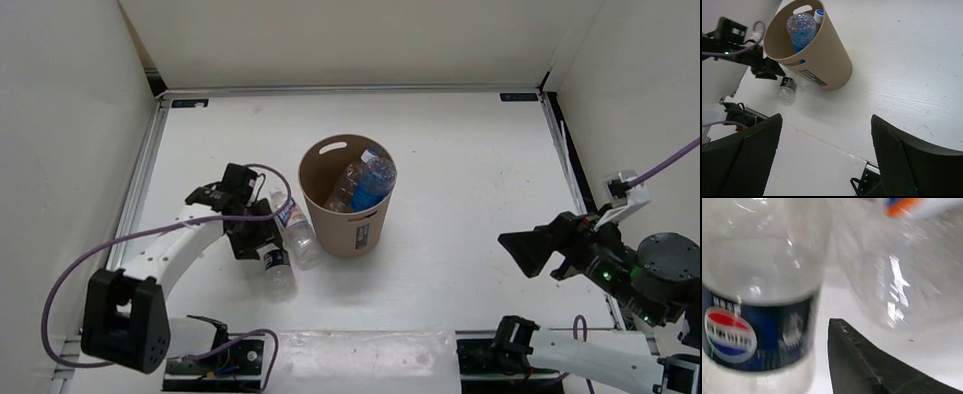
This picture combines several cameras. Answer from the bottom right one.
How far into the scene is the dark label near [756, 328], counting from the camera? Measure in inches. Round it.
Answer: 6 in
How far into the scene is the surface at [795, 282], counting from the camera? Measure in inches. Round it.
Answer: 6 in
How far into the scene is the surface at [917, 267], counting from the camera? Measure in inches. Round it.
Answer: 6 in
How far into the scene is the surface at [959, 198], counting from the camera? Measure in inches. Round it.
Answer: 5 in
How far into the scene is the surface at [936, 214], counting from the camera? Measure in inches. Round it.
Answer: 5 in
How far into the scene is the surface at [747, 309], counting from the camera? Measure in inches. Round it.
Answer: 6 in
